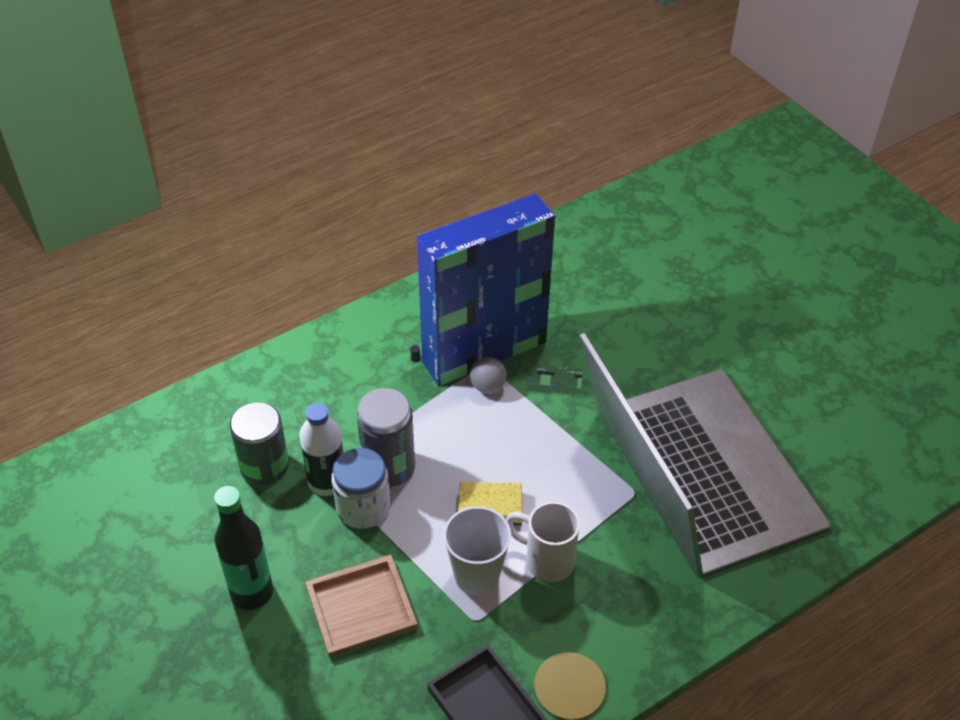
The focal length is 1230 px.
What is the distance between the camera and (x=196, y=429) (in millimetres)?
1890

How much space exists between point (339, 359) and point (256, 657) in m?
0.529

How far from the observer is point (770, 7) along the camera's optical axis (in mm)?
3558

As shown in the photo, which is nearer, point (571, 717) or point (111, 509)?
point (571, 717)

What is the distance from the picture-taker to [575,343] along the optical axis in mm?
2010

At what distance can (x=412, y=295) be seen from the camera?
81.80 inches

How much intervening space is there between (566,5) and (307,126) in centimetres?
99.3

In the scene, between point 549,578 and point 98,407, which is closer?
point 549,578

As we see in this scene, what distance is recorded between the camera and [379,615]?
168.1cm

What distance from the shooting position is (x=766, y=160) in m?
2.312

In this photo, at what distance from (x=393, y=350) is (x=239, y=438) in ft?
1.137

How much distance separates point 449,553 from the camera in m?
1.636

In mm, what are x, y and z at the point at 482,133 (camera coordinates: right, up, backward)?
(7, 651, -3540)

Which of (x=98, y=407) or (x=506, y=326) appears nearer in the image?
(x=506, y=326)

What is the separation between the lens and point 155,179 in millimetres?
3401

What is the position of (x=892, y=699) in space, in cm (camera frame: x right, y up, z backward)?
(80.9, -66.6, -241.6)

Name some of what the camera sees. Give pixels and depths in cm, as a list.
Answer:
- ball (488, 375): 189.5 cm
- jar (361, 488): 169.8 cm

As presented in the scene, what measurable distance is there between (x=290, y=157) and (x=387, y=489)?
1921 millimetres
